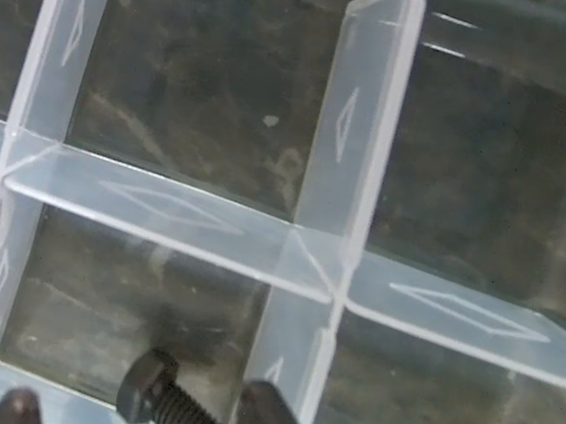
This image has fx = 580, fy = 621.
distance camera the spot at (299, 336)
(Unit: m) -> The depth is 0.141 m.
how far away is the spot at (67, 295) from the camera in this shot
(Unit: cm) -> Roughly 17.3 cm.
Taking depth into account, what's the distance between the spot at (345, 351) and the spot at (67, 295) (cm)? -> Estimated: 8.2 cm.
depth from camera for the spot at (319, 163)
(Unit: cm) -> It's 16.3 cm away.
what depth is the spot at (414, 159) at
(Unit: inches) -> Depth: 7.1 in.
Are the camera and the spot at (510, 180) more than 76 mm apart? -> Yes.
